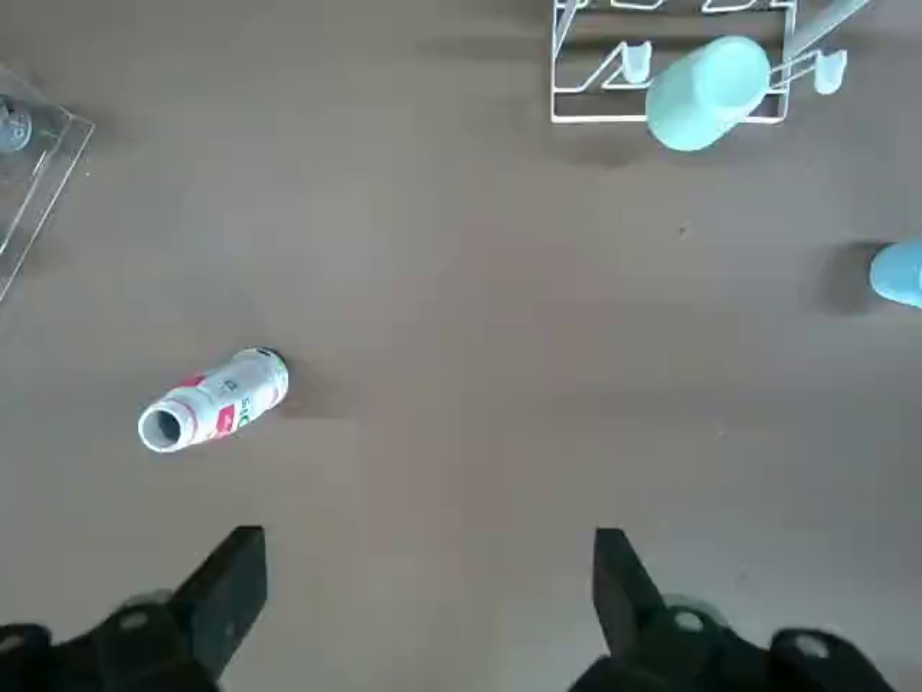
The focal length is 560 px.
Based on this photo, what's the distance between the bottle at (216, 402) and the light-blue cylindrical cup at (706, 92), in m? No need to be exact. 0.44
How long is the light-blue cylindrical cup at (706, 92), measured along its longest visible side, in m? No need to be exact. 0.10
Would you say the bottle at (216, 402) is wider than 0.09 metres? Nope
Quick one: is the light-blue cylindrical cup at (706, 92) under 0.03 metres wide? Nope
